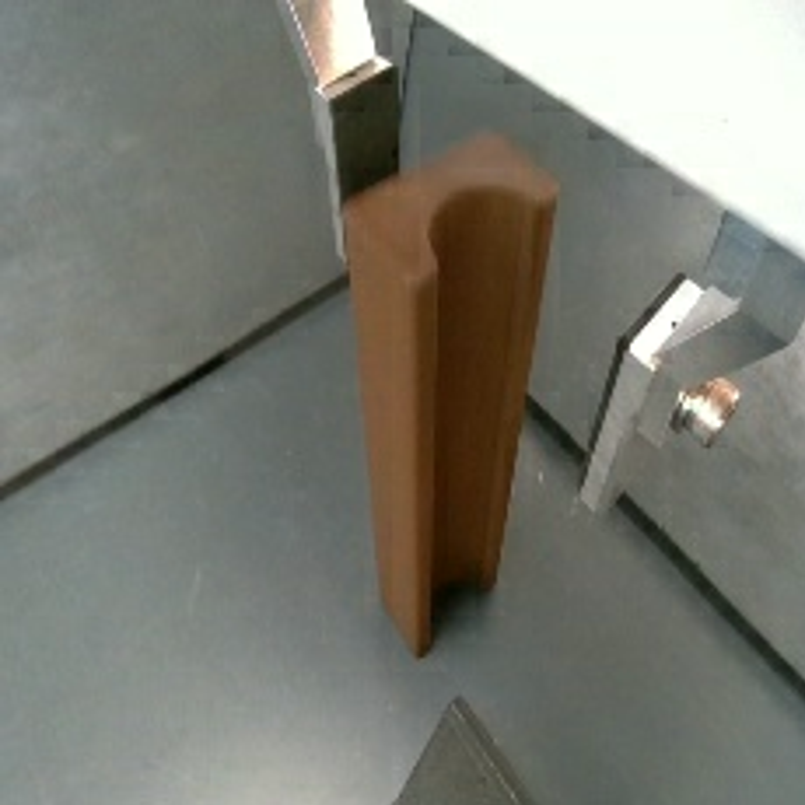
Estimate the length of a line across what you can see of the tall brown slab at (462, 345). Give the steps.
Actual span ≈ 14.8 cm
Endpoints: (445, 155), (485, 587)
Span in the image = √((485 - 445)² + (587 - 155)²) = 434 px
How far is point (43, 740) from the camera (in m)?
0.215
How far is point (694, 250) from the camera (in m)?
0.256
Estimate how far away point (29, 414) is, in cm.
26.7
